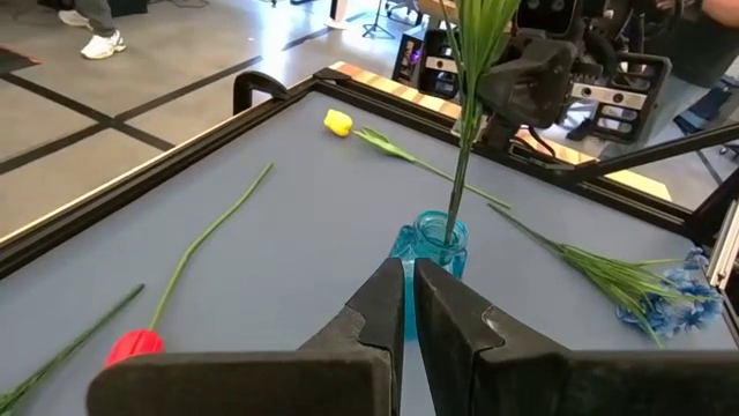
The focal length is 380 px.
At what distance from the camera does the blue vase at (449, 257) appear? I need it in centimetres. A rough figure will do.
30
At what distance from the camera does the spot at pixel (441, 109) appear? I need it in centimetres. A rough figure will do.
77
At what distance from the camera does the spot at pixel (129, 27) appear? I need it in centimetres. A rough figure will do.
263
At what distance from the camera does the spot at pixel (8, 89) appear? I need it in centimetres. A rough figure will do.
182
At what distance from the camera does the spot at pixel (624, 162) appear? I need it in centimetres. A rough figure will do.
61
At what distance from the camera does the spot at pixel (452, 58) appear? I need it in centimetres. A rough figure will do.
32
